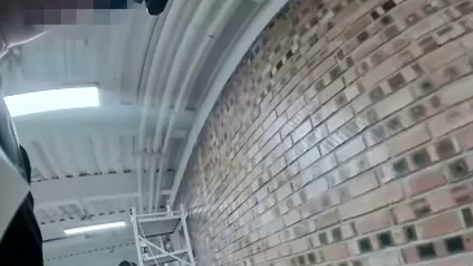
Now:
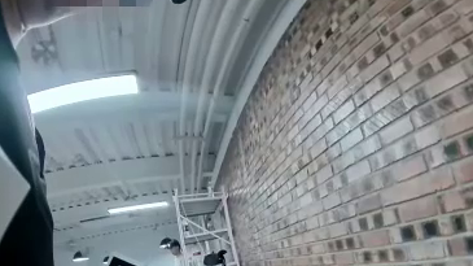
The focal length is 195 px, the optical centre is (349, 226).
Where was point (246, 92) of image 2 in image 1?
[207, 108]
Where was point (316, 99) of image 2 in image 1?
[276, 118]
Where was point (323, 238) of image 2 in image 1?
[285, 254]
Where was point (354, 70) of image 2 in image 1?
[312, 91]
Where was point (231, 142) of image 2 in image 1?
[190, 158]
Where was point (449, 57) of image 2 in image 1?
[398, 81]
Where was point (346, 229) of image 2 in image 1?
[307, 244]
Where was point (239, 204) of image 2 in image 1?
[198, 223]
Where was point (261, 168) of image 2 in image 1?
[221, 185]
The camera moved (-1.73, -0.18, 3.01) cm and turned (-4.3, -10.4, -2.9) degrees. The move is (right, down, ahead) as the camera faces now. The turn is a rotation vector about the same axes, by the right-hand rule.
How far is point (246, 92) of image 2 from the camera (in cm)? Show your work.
Same point in image 1: (207, 108)
Lens distortion: too large to triangulate
Estimated depth ≈ 137.2 cm
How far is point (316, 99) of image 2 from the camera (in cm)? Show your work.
Same point in image 1: (276, 118)
Lens distortion: too large to triangulate
Estimated depth ≈ 77.2 cm
